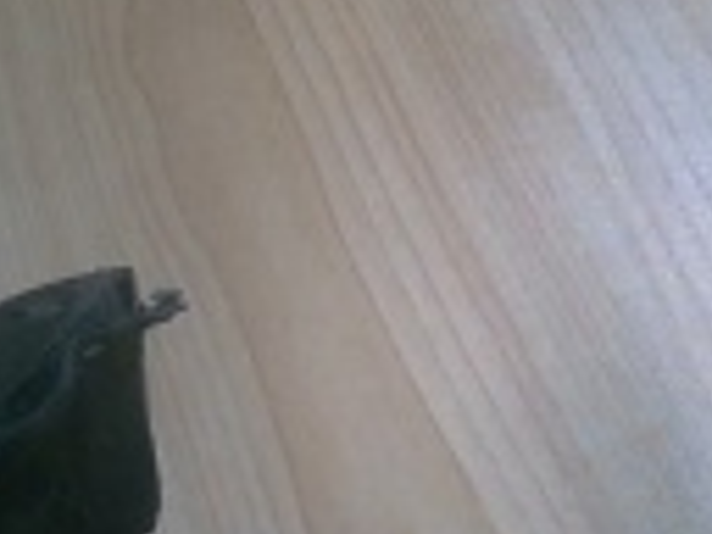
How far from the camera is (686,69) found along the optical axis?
0.190 m

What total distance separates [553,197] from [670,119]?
0.023m

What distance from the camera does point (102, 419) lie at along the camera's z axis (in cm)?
8.9

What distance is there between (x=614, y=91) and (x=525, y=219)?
0.088 ft

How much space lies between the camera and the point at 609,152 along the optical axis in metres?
0.186

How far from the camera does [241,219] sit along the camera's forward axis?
0.637 ft

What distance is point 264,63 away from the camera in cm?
20.6

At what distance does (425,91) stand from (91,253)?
0.059 meters

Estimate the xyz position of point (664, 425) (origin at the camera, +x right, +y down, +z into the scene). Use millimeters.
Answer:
(44, 22, 167)

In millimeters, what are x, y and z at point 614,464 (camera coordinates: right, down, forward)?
(36, 28, 166)

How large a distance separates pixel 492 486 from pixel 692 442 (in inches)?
1.13

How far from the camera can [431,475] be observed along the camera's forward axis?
0.559ft

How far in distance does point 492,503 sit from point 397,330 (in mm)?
30

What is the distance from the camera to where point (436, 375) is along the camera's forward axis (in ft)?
0.579

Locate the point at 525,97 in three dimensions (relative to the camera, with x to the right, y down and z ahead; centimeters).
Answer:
(2.8, -2.7, 19.4)

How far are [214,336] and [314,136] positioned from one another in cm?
3.7

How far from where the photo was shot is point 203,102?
0.672 feet

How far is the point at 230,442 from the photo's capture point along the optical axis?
0.179 m
